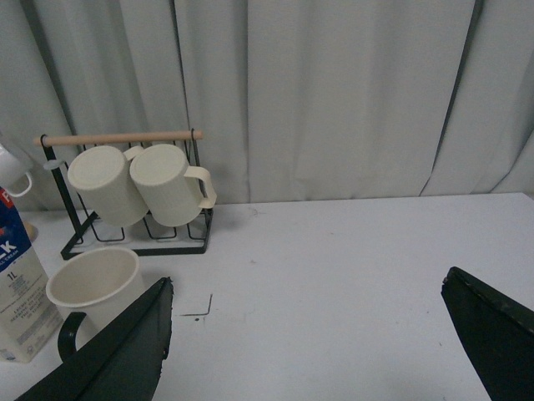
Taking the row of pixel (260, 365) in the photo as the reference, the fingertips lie above it.
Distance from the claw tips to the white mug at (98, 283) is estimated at 37.9cm.
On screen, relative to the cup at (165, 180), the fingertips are lower.
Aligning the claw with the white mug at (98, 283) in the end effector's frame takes 21.5cm left and 21.7cm down.
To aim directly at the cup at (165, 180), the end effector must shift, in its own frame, down.
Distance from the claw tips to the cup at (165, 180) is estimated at 34.8cm.
